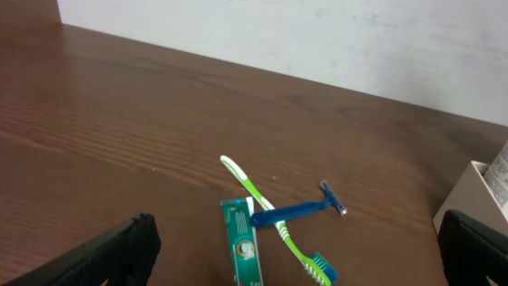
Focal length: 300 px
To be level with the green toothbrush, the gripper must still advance 108 mm.
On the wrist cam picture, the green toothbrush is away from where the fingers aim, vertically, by 154 mm down.
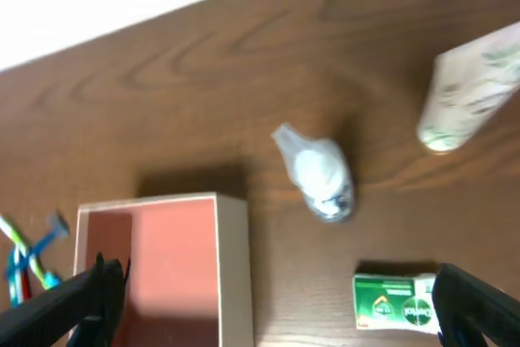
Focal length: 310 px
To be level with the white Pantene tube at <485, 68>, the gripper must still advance 130 mm.
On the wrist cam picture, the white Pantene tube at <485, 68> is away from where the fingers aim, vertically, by 50 mm up.
